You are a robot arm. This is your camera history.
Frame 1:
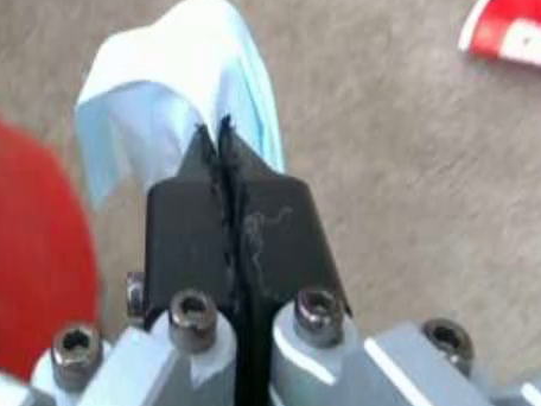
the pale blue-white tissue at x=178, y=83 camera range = 16 centimeters
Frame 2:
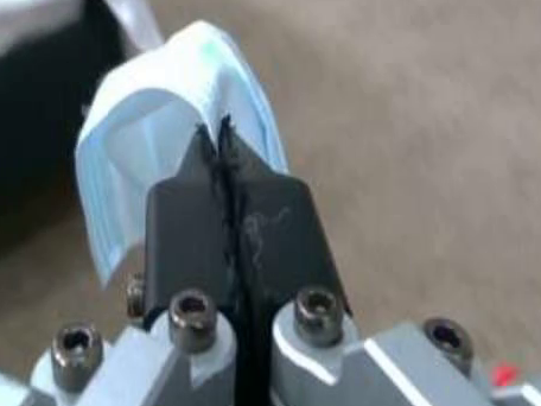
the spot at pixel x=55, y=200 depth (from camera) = 109 centimeters
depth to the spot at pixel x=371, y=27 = 140 centimeters
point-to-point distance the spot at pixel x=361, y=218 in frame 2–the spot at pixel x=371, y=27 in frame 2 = 52 centimeters
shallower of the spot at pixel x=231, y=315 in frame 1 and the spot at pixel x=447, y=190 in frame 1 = The spot at pixel x=231, y=315 in frame 1
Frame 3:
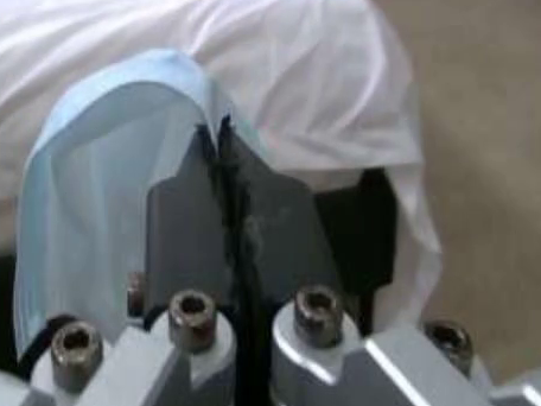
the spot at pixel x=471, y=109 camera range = 198 centimeters
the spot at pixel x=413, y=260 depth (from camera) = 101 centimeters
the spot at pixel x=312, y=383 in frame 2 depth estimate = 9 centimeters
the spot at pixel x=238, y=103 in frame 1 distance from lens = 17 centimeters
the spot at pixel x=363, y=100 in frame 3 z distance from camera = 89 centimeters
